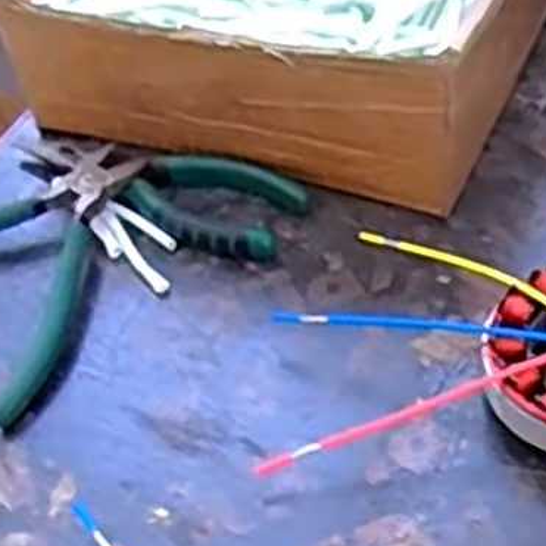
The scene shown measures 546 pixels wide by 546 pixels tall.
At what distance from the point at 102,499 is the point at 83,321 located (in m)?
0.097

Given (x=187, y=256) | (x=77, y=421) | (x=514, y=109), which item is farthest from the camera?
(x=514, y=109)

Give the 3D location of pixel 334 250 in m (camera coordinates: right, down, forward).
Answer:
(0.028, -0.010, 0.504)

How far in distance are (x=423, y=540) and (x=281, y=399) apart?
3.40 inches

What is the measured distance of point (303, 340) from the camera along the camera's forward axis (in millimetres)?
468

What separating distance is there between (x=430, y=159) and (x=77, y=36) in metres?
0.174

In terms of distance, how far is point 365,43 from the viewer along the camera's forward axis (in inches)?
19.82

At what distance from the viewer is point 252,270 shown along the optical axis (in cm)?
50.4

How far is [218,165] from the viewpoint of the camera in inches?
21.05

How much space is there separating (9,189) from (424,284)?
0.707ft

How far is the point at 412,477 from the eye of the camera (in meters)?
0.418

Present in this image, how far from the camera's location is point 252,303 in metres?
0.490

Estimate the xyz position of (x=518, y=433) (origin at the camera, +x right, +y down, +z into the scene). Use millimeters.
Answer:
(92, 60, 410)

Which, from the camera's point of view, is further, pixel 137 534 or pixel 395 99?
pixel 395 99

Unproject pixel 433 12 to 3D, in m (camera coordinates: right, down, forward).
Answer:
(0.077, -0.126, 0.525)

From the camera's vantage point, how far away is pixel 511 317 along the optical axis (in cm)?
43.1

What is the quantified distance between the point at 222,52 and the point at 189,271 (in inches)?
3.94

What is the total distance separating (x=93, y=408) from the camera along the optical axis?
0.459 m

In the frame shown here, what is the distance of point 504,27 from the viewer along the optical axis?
20.30 inches

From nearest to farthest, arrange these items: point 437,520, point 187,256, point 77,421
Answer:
point 437,520 → point 77,421 → point 187,256

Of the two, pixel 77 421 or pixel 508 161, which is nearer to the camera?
pixel 77 421

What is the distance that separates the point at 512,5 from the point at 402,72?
9.2 centimetres

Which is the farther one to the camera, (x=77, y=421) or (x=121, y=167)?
(x=121, y=167)
